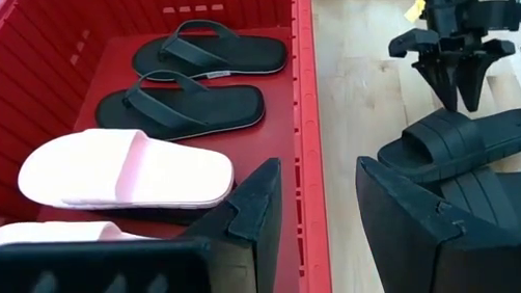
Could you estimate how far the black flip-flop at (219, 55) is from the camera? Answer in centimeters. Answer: 64.0 cm or so.
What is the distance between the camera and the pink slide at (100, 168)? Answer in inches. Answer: The camera is 16.5 in from the pink slide at (100, 168).
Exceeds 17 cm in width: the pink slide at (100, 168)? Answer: nope
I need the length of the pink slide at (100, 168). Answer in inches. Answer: It comes to about 10.6 in.
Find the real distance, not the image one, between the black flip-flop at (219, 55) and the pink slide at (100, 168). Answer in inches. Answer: Roughly 11.9 in in a straight line.
